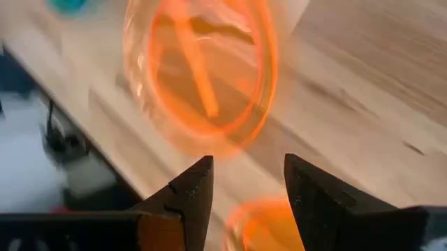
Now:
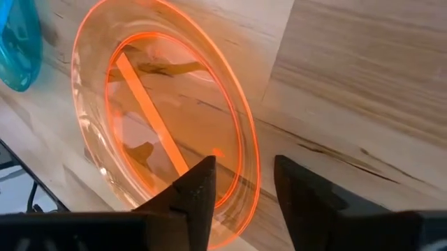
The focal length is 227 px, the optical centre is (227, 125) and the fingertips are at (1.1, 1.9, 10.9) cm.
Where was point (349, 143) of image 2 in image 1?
[335, 84]
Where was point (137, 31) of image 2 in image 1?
out of view
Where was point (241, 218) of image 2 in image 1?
[246, 135]
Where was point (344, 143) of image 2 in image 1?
[331, 84]
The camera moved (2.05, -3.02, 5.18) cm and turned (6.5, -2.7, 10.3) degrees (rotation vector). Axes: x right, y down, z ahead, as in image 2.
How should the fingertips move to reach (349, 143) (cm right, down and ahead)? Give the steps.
In image 1: (335, 84)
Lens distortion: small
Without the rotation = (335, 84) rotated by (-6.5, 2.7, -10.3) degrees = (339, 90)
Shift in y = 90 − 143 = -53 px
Pixels from centre = 90 − 125 = -35 px
Depth = (focal length × move down − pixels from centre × move ahead) / shift = (227 × (-3.02) − (-35) × 5.18) / (-53) = (-685.54 − (-181.3)) / (-53) = -504.24 / (-53) = 9.5 cm
Right of the camera = (x − centre x) × depth / focal length = (349 − 227) × 9.5 / 227 = 5.1 cm
Down from the camera = (y − centre y) × depth / focal length = (143 − 125) × 9.5 / 227 = 0.8 cm
Offset = (right, down, depth) − fingertips = (5.1, 0.8, 9.5) − (1.1, 1.9, 10.9) = (4.0, -1.1, -1.4) cm
Between the fingers? maybe
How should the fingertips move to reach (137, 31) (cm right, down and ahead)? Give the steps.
In image 1: out of view, so can't triangulate
Estimated depth ≈ 13.4 cm
Right of the camera ≈ -5.4 cm
Down from the camera ≈ -5.7 cm
Offset = (right, down, depth) − fingertips = (-5.4, -5.7, 13.4) − (1.1, 1.9, 10.9) = (-6.5, -7.6, 2.5) cm
Between the fingers? no
